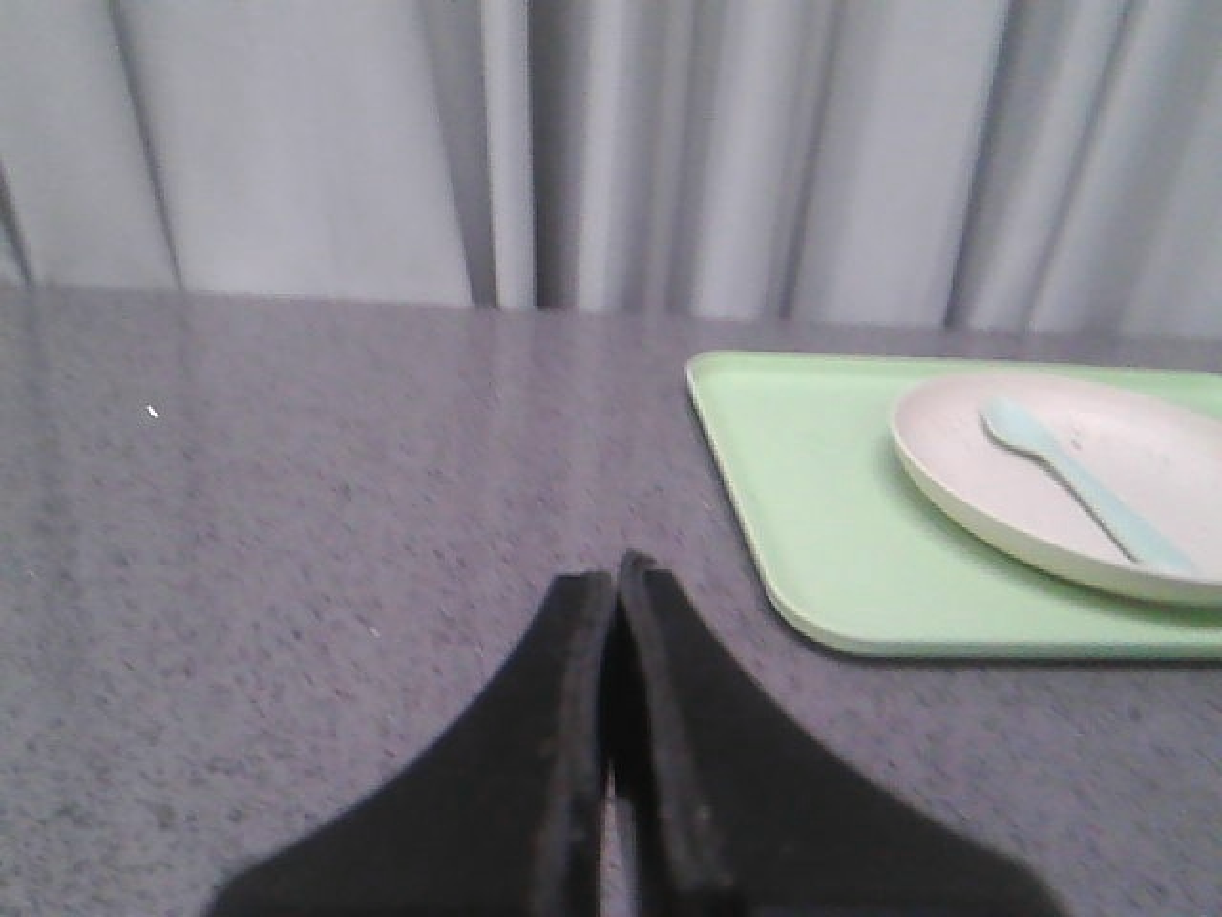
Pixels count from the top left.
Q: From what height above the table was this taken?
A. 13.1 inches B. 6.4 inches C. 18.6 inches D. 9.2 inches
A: D
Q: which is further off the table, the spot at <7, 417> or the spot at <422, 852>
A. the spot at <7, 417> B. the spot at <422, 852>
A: B
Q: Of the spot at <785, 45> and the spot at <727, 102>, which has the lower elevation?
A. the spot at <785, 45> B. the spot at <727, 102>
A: B
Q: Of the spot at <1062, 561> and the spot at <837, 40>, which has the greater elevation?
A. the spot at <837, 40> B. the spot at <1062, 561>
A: A
